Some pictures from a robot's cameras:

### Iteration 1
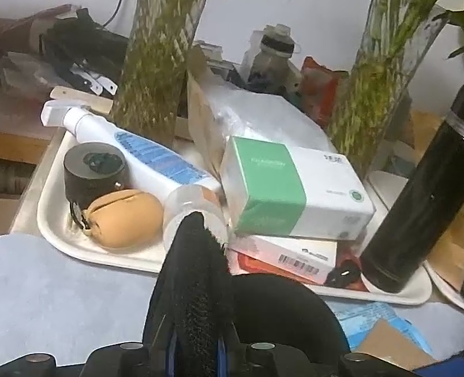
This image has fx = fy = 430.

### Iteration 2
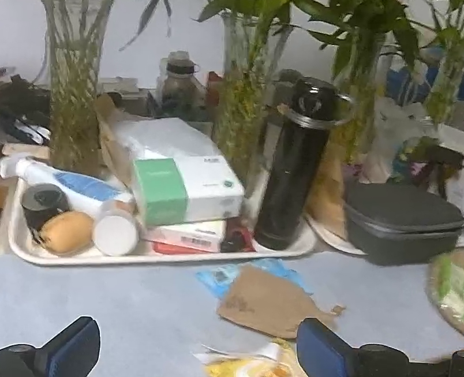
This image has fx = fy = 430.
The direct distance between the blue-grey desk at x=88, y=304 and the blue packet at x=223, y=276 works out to 169 mm.
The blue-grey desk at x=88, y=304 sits 436 mm from the camera.
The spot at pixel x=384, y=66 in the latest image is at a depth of 1222 mm.
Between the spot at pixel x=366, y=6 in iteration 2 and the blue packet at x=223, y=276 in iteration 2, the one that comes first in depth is the blue packet at x=223, y=276 in iteration 2.
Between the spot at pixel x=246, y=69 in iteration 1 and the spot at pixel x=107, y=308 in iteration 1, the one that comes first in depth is the spot at pixel x=107, y=308 in iteration 1.
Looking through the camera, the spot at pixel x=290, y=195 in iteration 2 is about 567 mm away.
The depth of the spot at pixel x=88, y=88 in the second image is 578 mm.
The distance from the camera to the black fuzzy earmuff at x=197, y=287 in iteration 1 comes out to 131 mm.
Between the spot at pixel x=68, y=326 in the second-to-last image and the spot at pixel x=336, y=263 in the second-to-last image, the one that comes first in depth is the spot at pixel x=68, y=326 in the second-to-last image.
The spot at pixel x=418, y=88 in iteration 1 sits 1036 mm from the camera.
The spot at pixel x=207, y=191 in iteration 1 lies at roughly 376 mm from the camera.
